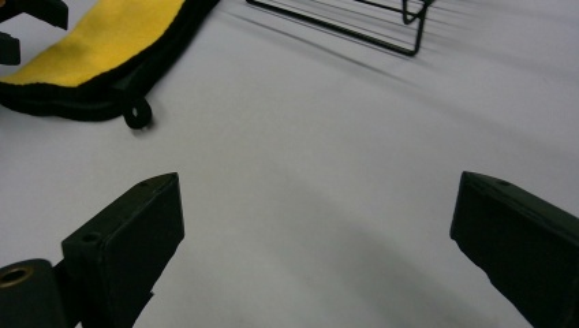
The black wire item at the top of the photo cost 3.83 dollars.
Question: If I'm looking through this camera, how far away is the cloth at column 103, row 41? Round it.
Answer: The depth is 0.29 m.

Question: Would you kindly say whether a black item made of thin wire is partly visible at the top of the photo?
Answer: Yes, it is

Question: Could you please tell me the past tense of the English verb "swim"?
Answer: Swam

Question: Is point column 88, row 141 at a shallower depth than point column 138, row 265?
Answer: Nope.

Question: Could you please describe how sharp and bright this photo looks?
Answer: Slightly soft and dim

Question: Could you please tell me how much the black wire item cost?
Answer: 3.83 dollars

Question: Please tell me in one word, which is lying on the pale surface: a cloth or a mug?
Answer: Cloth

